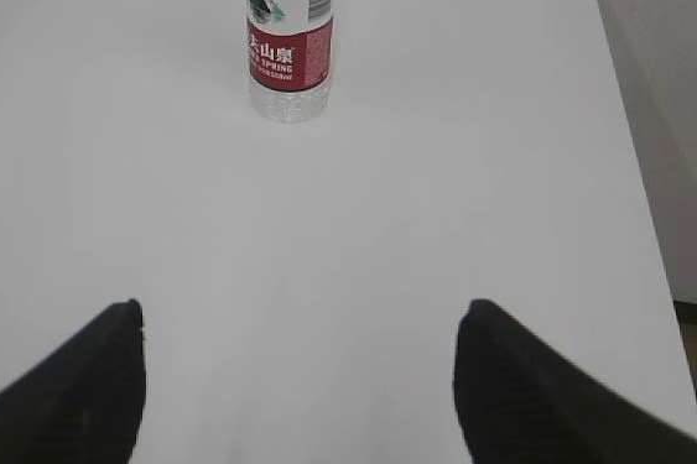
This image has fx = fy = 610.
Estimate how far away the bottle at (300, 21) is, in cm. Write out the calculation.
True span: about 6.0 cm
Edge pixels: (246, 21), (332, 21)
Span in pixels = 332 - 246 = 86 px
Distance = focal length * true span / span in pixels = 610 * 6.0 / 86 = 42.6 cm
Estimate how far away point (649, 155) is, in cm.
86.7
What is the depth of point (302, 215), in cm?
42.6
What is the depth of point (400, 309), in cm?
38.3
